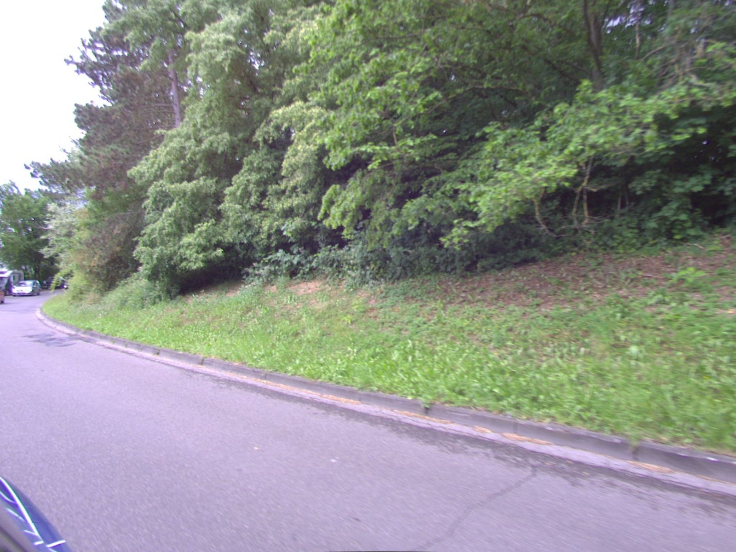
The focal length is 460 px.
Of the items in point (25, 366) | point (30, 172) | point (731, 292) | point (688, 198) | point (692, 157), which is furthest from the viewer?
point (30, 172)

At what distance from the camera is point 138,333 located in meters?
13.0

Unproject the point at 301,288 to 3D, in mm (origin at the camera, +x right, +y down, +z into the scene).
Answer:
(-1822, 319, 12549)

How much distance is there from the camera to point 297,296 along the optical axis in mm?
11612

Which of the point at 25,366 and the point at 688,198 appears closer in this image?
the point at 688,198

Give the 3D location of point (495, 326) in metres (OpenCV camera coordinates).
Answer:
(1.85, 0.72, 6.62)

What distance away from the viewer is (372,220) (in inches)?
331

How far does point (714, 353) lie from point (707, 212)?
5054 millimetres

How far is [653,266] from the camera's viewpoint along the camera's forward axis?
7147mm

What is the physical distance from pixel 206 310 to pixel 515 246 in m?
8.84

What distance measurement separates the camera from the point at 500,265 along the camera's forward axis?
8.97 metres

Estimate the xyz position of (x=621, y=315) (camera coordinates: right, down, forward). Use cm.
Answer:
(329, 50, 586)

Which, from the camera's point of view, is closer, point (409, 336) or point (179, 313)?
point (409, 336)

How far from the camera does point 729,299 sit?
17.8ft

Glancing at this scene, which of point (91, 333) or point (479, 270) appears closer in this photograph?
point (479, 270)

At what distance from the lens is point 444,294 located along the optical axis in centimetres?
865

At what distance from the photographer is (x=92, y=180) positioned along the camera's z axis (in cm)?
1883

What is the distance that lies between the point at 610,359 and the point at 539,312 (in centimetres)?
170

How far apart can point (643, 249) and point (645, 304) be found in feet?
6.81

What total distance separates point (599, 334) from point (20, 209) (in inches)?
2833

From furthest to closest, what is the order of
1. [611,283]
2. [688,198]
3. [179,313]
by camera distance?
[179,313] → [688,198] → [611,283]

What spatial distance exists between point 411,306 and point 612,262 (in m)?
3.60

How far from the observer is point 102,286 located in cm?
2061
